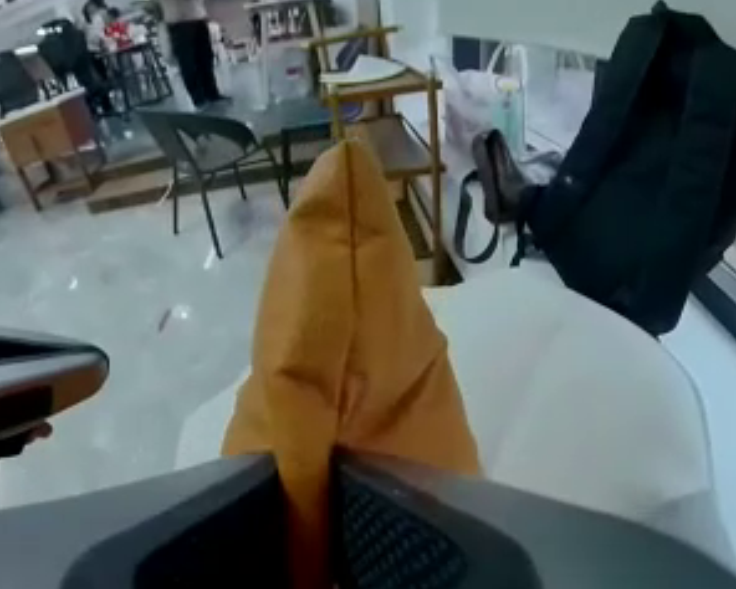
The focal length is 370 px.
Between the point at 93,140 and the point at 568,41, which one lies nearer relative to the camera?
the point at 568,41

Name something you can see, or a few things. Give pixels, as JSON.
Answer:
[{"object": "cushion", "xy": [341, 279]}]

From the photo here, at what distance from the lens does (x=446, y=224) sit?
3.376 feet

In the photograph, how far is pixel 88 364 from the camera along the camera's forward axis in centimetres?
18.0

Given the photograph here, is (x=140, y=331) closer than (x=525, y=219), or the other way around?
(x=525, y=219)

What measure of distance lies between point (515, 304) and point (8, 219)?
3464 mm

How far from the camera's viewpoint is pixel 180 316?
124.2cm

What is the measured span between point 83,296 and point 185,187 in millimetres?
923

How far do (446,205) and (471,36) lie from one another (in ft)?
2.004

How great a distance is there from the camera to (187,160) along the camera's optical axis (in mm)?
1305

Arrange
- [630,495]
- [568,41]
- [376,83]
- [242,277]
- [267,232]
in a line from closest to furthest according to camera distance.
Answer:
[630,495], [568,41], [376,83], [242,277], [267,232]

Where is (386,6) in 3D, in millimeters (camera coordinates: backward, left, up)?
(-1296, -106, 1169)

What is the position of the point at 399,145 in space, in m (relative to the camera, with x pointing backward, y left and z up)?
(-1.140, -0.105, 0.470)

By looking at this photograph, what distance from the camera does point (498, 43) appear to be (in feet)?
3.483

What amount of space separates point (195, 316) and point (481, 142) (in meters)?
1.056

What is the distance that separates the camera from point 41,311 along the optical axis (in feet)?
4.274

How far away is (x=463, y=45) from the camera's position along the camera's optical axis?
4.239ft

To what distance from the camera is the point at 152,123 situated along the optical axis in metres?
1.222
